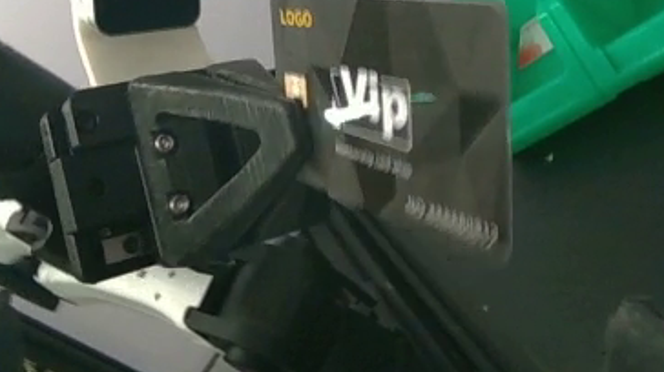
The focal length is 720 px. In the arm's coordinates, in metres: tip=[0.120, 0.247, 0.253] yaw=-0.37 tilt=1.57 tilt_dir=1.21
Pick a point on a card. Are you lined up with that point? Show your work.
Card: pixel (400, 81)
Where the gripper would land, going straight down: below the image
Gap right in the image ~ 0.012 m
Gap up in the image ~ 0.076 m
Image right, in the arm's axes = (cos(yaw), sin(yaw)) = (cos(-0.37), sin(-0.37)) = (0.932, -0.362)
Image up, in the arm's axes = (-sin(yaw), cos(yaw)) = (0.362, 0.932)
Move = gap right * image right + gap up * image up = 0.012 * (0.932, -0.362) + 0.076 * (0.362, 0.932) = (0.039, 0.066) m
Target = tip + move = (0.120, 0.247) + (0.039, 0.066) = (0.159, 0.313) m
Distance to move = sqrt(0.039**2 + 0.066**2) = 0.077 m
Lined up (within 0.02 m)? 0.077 >= 0.02, so no
